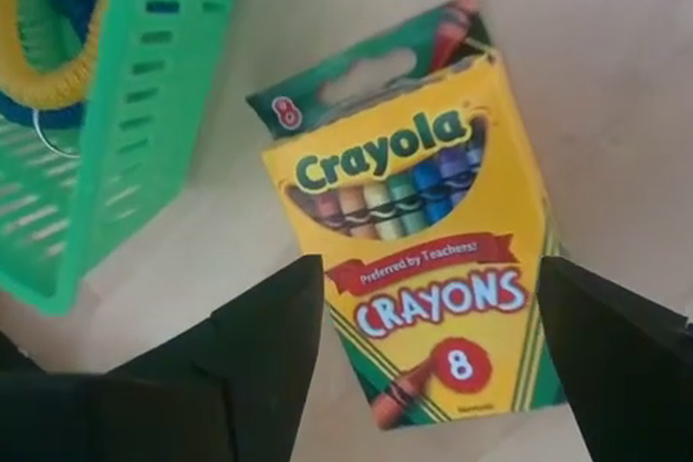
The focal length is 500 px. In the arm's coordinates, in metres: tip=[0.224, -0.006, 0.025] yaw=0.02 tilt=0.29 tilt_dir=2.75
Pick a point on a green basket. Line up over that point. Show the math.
Green basket: pixel (23, 210)
Going straight down, the gripper lands at: (447, 240)
Offset right in the picture ≈ -0.118 m
Offset up in the picture ≈ 0.007 m
Picture right, in the arm's axes = (cos(yaw), sin(yaw)) = (cos(0.02), sin(0.02)) = (1.000, 0.020)
Picture up, in the arm's axes = (-sin(yaw), cos(yaw)) = (-0.020, 1.000)
Move = offset right · picture right + offset up · picture up = -0.118 · (1.000, 0.020) + 0.007 · (-0.020, 1.000) = (-0.118, 0.005) m
New position = tip + move = (0.224, -0.006) + (-0.118, 0.005) = (0.106, -0.001) m
Distance to move = √((-0.118)² + 0.005²) = 0.118 m
Already lined up (within 0.02 m)? 0.118 ≥ 0.02, so no
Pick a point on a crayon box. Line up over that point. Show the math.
Crayon box: pixel (401, 162)
Going straight down, the gripper lands at: (447, 240)
Offset right in the picture ≈ -0.013 m
Offset up in the picture ≈ 0.021 m
Picture right, in the arm's axes = (cos(yaw), sin(yaw)) = (cos(0.02), sin(0.02)) = (1.000, 0.020)
Picture up, in the arm's axes = (-sin(yaw), cos(yaw)) = (-0.020, 1.000)
Move = offset right · picture right + offset up · picture up = -0.013 · (1.000, 0.020) + 0.021 · (-0.020, 1.000) = (-0.013, 0.021) m
New position = tip + move = (0.224, -0.006) + (-0.013, 0.021) = (0.211, 0.015) m
Distance to move = √((-0.013)² + 0.021²) = 0.025 m
Already lined up (within 0.02 m)? 0.025 ≥ 0.02, so no
